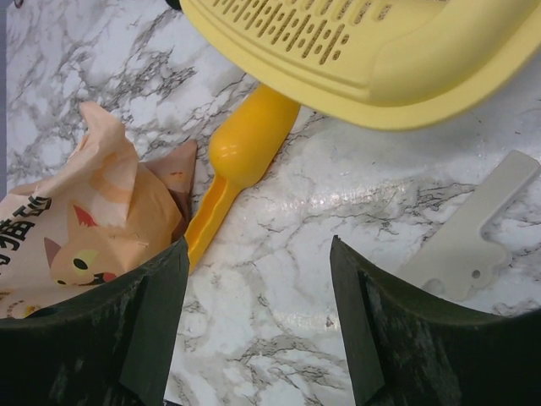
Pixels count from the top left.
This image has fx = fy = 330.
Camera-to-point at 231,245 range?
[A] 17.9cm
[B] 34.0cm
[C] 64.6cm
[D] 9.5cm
[B]
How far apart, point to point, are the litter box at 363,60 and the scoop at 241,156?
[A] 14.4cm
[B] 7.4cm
[A]
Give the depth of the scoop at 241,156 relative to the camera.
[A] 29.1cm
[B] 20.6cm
[A]
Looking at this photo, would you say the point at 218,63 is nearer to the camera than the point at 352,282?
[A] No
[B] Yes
[A]
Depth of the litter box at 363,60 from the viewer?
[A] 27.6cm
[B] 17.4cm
[B]
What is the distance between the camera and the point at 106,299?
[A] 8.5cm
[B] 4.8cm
[A]
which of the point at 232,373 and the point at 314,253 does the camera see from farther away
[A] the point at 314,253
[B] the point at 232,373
[B]
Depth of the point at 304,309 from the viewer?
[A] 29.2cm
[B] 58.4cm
[A]
